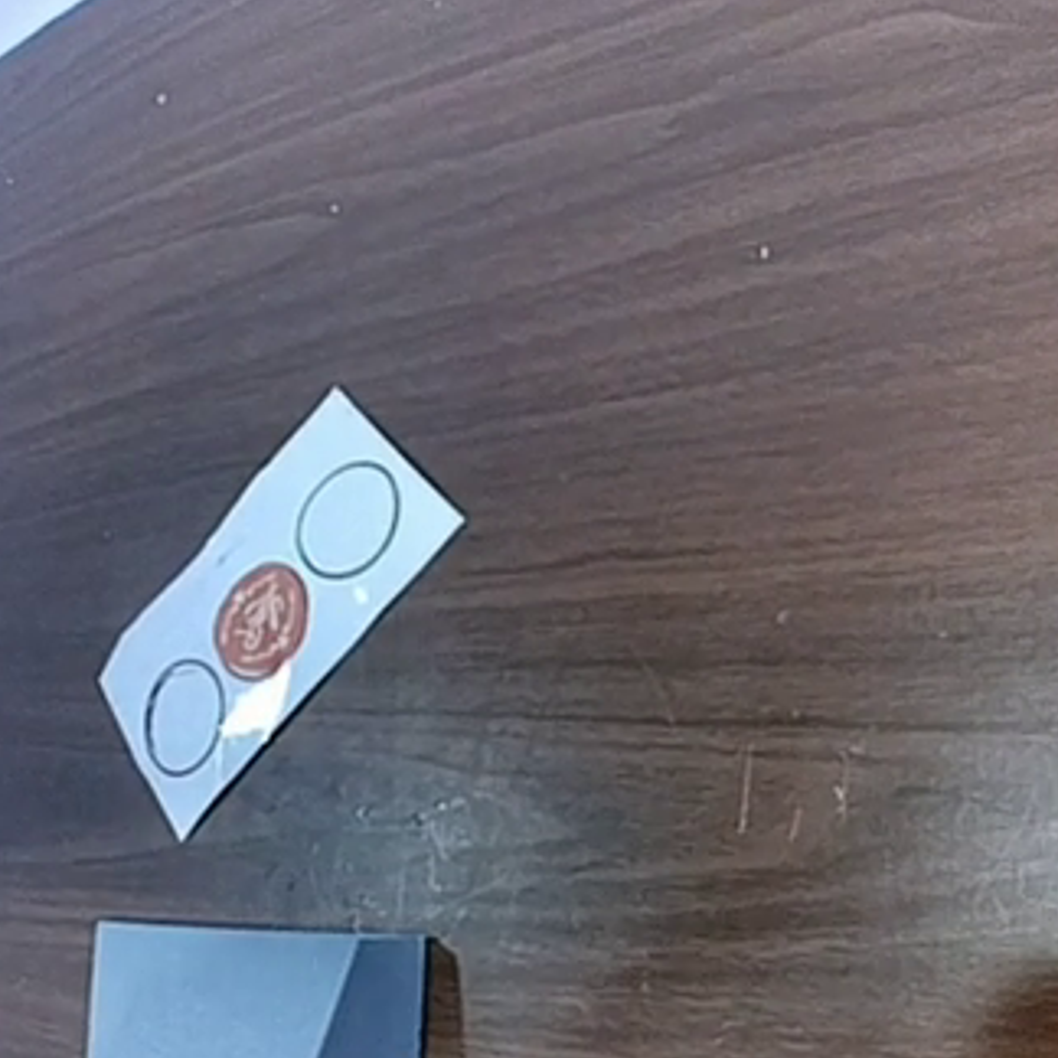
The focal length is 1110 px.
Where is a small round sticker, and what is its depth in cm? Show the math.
Pixel: (266, 612)
Opposite edges: (225, 661), (303, 582)
Size in pixels = √((303 − 225)² + (661 − 582)²) = 111 px
Physical size ≈ 3.1 cm
Distance from the camera = focal length × physical size ÷ size in pixels = 1110 × 3.1 ÷ 111 = 31.0 cm
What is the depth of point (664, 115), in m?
0.27
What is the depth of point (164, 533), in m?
0.33
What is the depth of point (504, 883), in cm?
23.5
